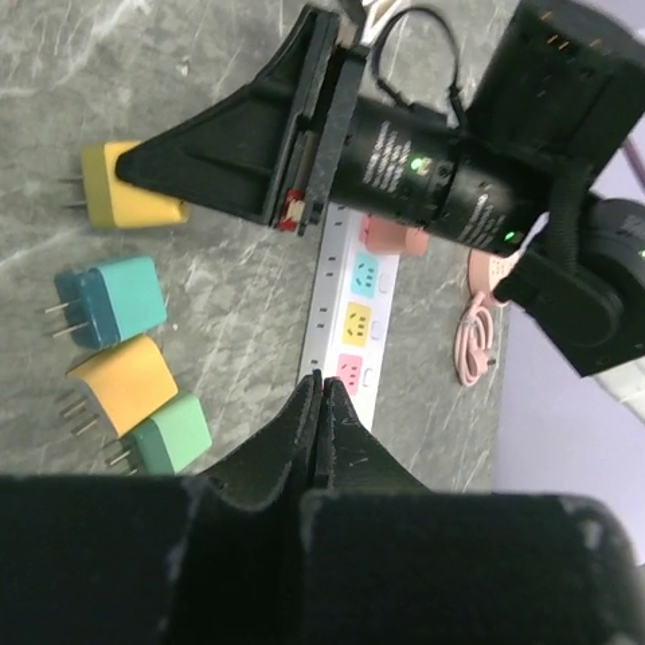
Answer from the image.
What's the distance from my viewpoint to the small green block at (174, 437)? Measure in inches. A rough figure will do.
That's 12 inches.
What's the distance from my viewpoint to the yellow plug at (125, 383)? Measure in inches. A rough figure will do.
That's 11 inches.
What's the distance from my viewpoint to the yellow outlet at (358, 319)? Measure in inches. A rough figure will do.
That's 17 inches.
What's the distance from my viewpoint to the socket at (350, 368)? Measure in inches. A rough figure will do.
That's 17 inches.
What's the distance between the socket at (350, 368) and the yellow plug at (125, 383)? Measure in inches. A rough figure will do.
Straight line: 8 inches.
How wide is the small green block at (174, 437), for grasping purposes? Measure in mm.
The small green block at (174, 437): about 44 millimetres.
